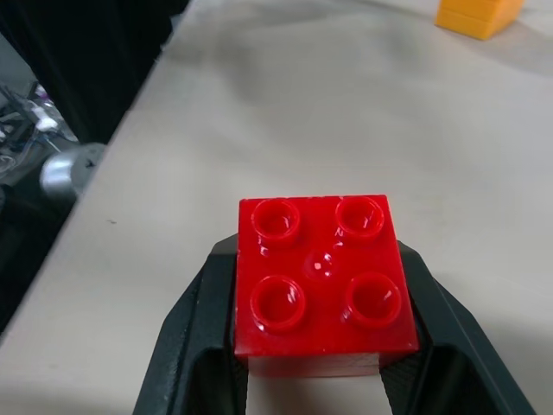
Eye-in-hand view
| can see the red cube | True |
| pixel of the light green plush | Not in view |
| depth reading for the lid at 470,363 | Not in frame |
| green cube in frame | False |
